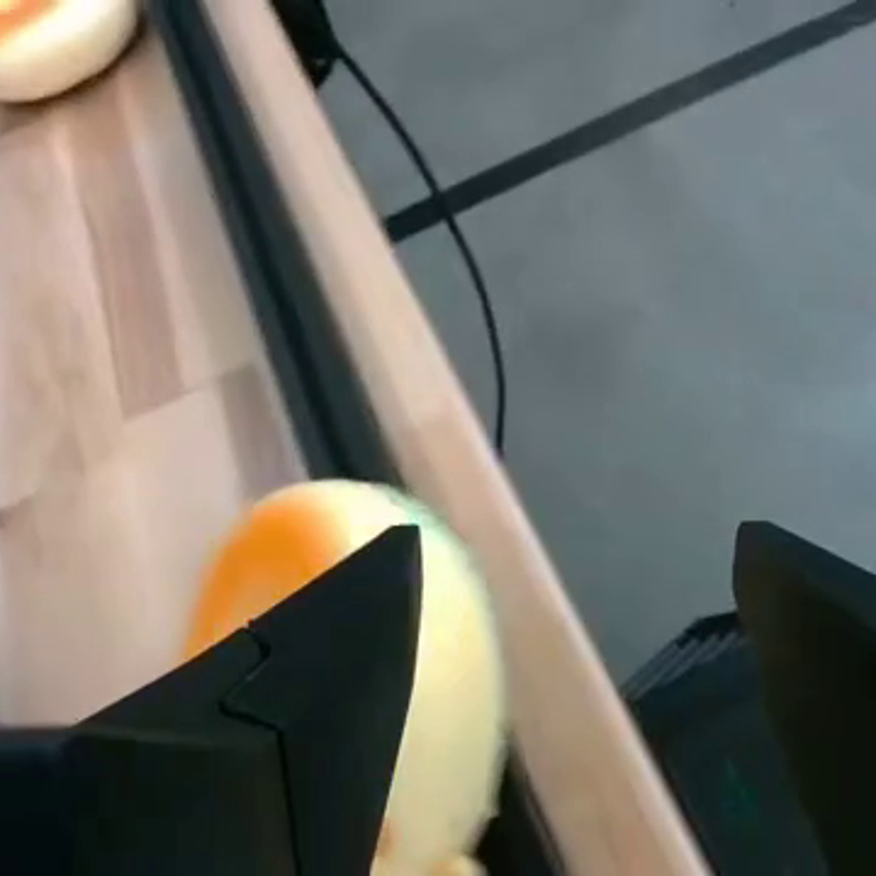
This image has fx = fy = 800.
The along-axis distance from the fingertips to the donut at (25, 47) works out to 251 mm.
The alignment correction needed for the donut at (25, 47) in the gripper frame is 208 mm to the left and 91 mm up.
